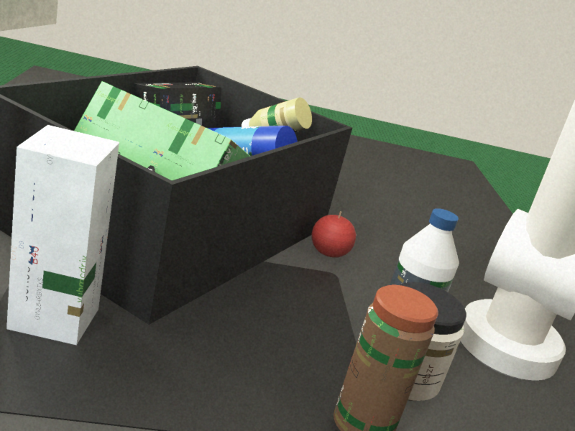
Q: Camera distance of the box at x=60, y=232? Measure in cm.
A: Around 60.6 centimetres
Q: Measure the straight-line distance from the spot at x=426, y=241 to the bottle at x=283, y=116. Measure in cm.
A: Around 31.0 centimetres
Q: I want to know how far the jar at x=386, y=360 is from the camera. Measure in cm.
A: Around 57.7 centimetres
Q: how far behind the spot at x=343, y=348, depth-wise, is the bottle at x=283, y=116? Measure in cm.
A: Around 18.0 centimetres
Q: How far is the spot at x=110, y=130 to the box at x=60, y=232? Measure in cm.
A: Around 26.8 centimetres
